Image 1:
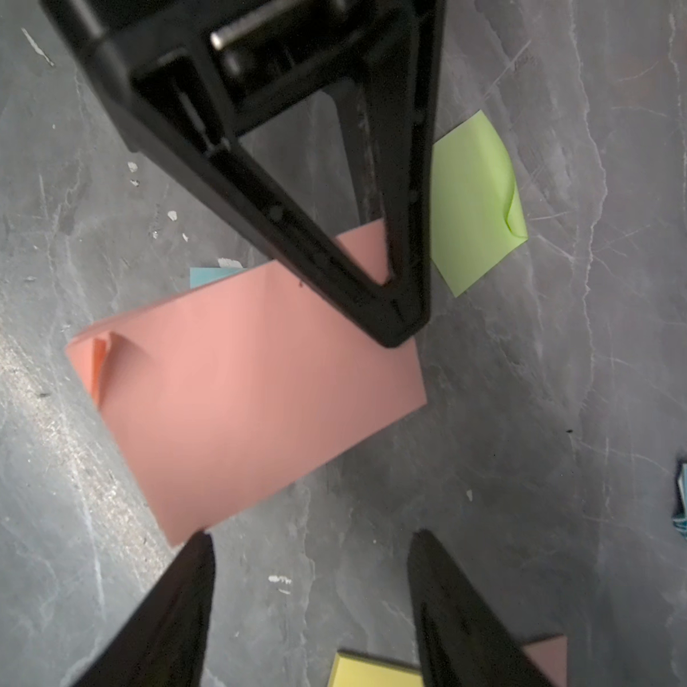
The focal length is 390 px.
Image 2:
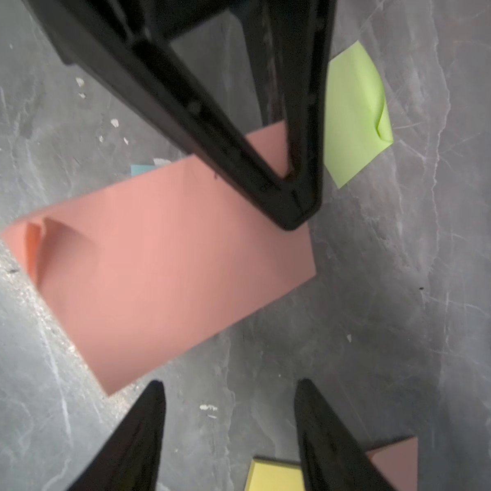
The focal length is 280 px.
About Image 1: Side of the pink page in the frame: left.
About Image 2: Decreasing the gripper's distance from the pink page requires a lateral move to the left.
